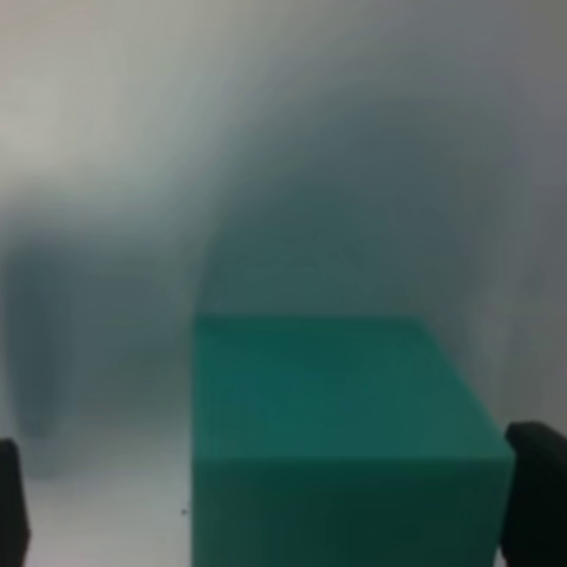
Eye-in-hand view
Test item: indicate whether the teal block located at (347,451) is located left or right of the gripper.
Pretty sure it's right.

